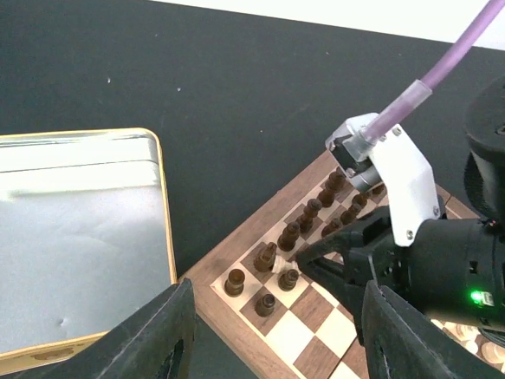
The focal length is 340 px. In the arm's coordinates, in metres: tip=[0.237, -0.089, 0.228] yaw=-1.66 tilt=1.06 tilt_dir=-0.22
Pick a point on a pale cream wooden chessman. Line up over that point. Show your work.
Pale cream wooden chessman: pixel (495, 354)
Spot straight below the gripper: (222, 374)
Gap right in the picture: about 0.245 m
Gap up in the picture: about 0.020 m
Picture right, in the arm's axes = (cos(yaw), sin(yaw)) = (cos(-1.66), sin(-1.66)) = (-0.089, -0.996)
Picture up, in the arm's axes = (-sin(yaw), cos(yaw)) = (0.996, -0.089)
Move = gap right * picture right + gap up * picture up = 0.245 * (-0.089, -0.996) + 0.020 * (0.996, -0.089) = (-0.002, -0.246) m
New position = tip + move = (0.237, -0.089) + (-0.002, -0.246) = (0.235, -0.335) m
Length of the move = sqrt((-0.002)^2 + (-0.246)^2) = 0.246 m
Lined up before moving (within 0.02 m)? 0.246 >= 0.02, so no
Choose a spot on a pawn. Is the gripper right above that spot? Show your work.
Pawn: pixel (291, 232)
Spot straight below the gripper: (222, 374)
Gap right in the picture: about 0.045 m
Gap up in the picture: about 0.105 m
Picture right, in the arm's axes = (cos(yaw), sin(yaw)) = (cos(-1.66), sin(-1.66)) = (-0.089, -0.996)
Picture up, in the arm's axes = (-sin(yaw), cos(yaw)) = (0.996, -0.089)
Move = gap right * picture right + gap up * picture up = 0.045 * (-0.089, -0.996) + 0.105 * (0.996, -0.089) = (0.101, -0.054) m
New position = tip + move = (0.237, -0.089) + (0.101, -0.054) = (0.338, -0.143) m
Length of the move = sqrt(0.101^2 + (-0.054)^2) = 0.115 m
Lined up (within 0.02 m)? 0.115 >= 0.02, so no
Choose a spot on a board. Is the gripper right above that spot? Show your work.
Board: pixel (303, 347)
Spot straight below the gripper: (222, 374)
Gap right in the picture: about 0.062 m
Gap up in the picture: about 0.020 m
Picture right, in the arm's axes = (cos(yaw), sin(yaw)) = (cos(-1.66), sin(-1.66)) = (-0.089, -0.996)
Picture up, in the arm's axes = (-sin(yaw), cos(yaw)) = (0.996, -0.089)
Move = gap right * picture right + gap up * picture up = 0.062 * (-0.089, -0.996) + 0.020 * (0.996, -0.089) = (0.014, -0.064) m
New position = tip + move = (0.237, -0.089) + (0.014, -0.064) = (0.251, -0.153) m
Length of the move = sqrt(0.014^2 + (-0.064)^2) = 0.066 m
Lined up (within 0.02 m)? 0.066 >= 0.02, so no
